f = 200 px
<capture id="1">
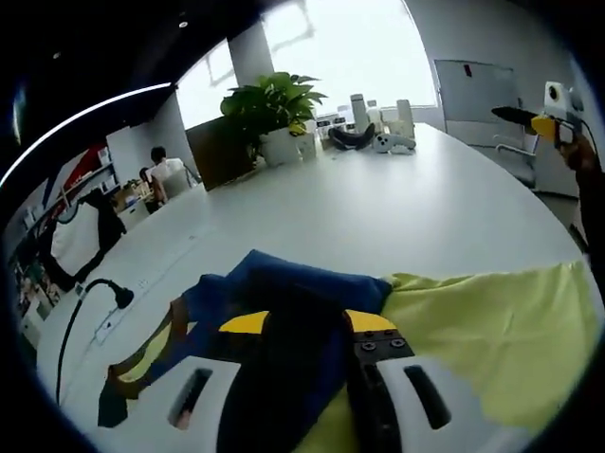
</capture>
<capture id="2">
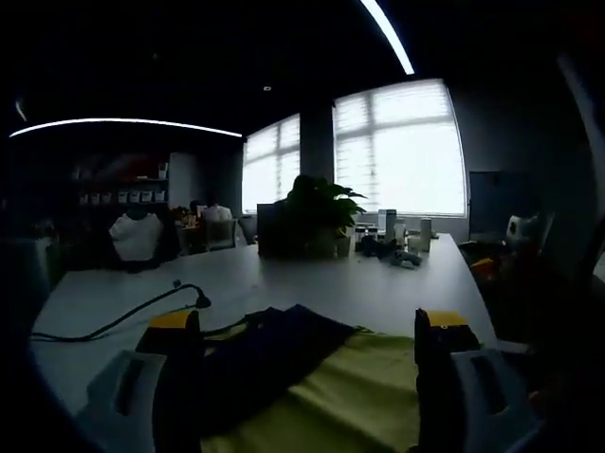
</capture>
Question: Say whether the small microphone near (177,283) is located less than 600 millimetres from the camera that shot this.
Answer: Yep.

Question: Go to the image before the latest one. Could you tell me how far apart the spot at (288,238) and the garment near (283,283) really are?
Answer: ~93 millimetres.

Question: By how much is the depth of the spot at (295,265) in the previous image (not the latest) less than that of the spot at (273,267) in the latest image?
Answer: 579 millimetres.

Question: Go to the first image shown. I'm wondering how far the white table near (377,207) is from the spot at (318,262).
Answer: ~122 millimetres.

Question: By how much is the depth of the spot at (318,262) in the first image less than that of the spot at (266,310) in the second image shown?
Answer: 201 millimetres.

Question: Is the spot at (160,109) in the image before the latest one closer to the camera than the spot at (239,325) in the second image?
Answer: Nope.

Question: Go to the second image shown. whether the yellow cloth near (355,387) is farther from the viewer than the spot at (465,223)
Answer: Nope.

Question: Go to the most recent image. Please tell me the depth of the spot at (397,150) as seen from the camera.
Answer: ~2158 millimetres.

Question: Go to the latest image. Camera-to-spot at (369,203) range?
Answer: ~2477 millimetres.

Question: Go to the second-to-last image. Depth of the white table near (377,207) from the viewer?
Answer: ~256 millimetres.

